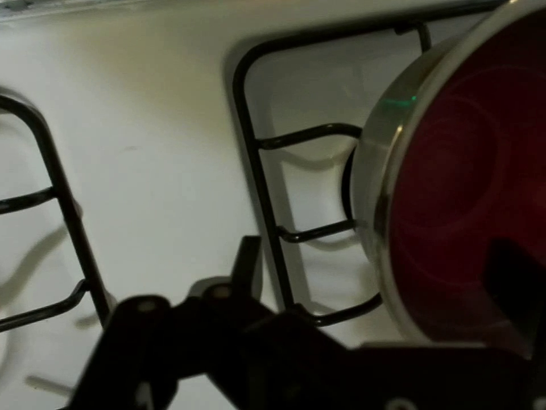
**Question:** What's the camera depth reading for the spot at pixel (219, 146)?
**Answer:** roughly 25.3 centimetres

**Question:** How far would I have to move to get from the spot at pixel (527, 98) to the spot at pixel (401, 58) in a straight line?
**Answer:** roughly 8.6 centimetres

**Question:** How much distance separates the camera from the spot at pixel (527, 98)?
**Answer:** roughly 22.8 centimetres

